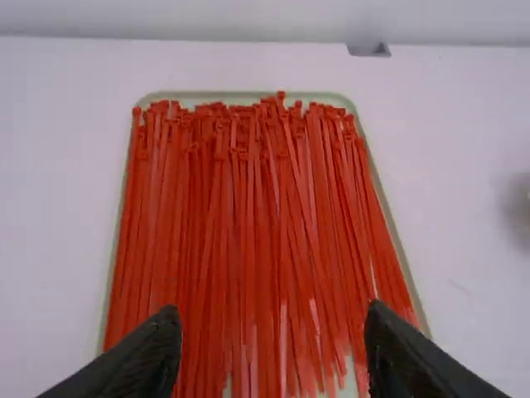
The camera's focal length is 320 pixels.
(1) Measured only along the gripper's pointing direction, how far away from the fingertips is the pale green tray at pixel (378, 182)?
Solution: 249 mm
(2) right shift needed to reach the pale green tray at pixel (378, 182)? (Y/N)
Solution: Y
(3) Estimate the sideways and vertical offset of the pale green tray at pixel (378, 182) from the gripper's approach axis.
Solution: 112 mm right; 61 mm down
